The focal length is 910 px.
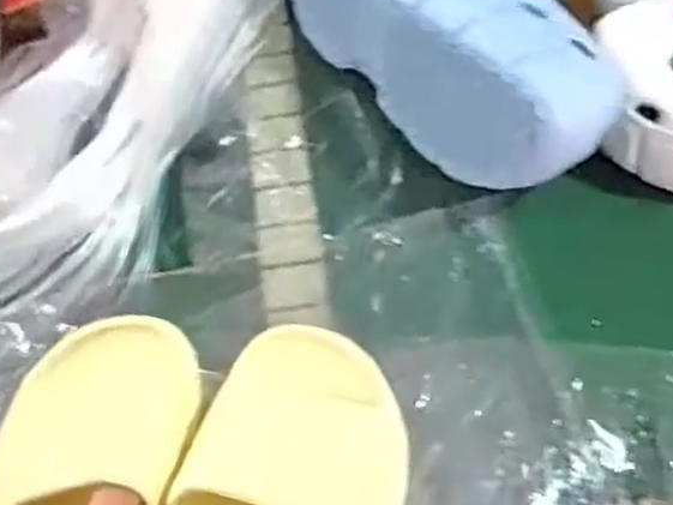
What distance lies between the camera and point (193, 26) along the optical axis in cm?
65.3

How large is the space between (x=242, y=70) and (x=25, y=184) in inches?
6.62

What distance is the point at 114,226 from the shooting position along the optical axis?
0.583m

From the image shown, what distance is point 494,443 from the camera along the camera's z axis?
0.493m

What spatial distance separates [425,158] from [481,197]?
0.049m

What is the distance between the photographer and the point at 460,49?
50.7cm

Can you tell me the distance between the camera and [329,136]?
24.48 inches

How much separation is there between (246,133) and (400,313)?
6.98 inches

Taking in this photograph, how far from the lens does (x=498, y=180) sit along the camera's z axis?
22.19 inches

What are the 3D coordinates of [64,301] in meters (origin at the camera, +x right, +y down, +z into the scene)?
(-0.165, 0.028, 0.556)

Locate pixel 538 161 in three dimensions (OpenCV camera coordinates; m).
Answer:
(0.119, -0.055, 0.541)

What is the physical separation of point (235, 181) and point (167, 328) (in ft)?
0.391

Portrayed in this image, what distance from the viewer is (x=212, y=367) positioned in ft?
1.722

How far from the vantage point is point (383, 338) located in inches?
20.55

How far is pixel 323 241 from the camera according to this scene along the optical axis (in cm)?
57.2

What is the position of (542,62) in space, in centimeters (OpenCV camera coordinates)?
(11.3, -10.5, 49.6)
